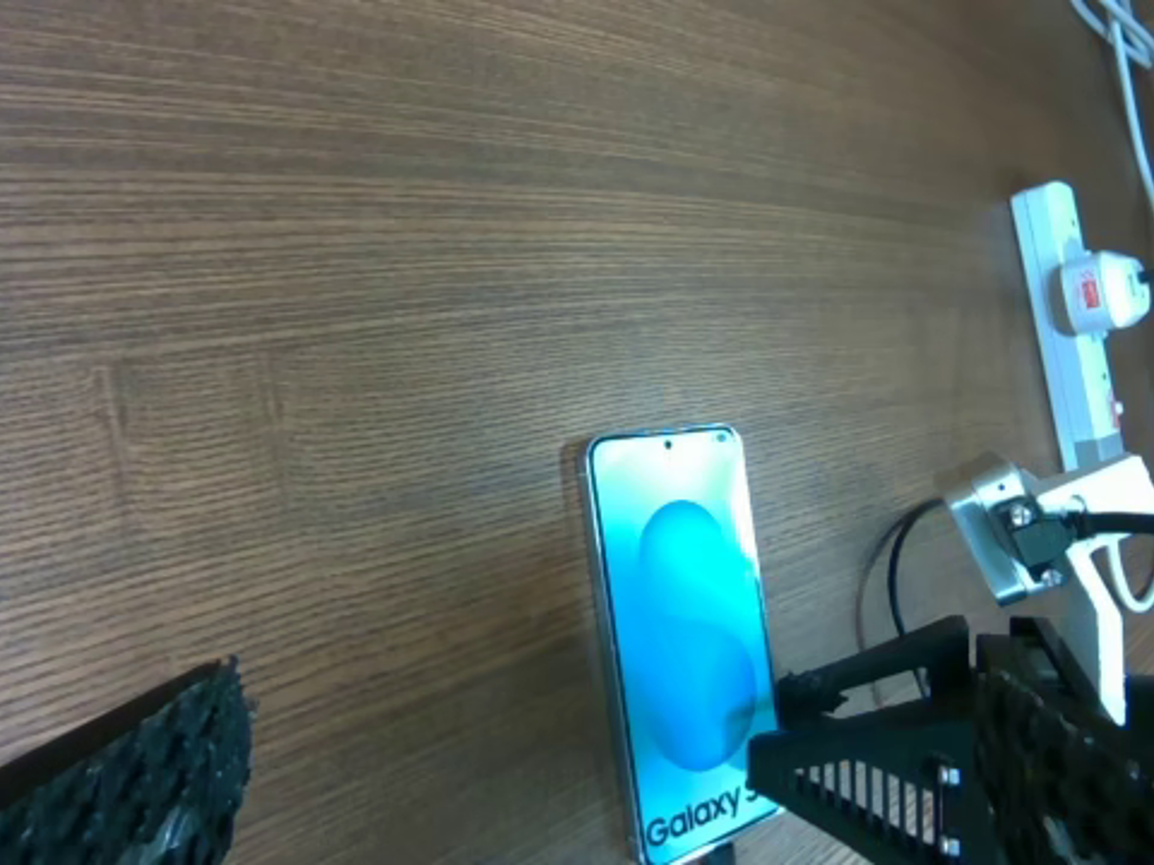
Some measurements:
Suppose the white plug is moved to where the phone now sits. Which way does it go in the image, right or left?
left

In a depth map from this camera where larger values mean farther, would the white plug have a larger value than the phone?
yes

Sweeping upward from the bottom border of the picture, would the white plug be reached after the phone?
yes

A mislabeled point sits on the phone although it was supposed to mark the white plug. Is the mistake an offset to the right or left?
left

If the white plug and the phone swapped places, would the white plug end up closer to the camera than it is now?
yes

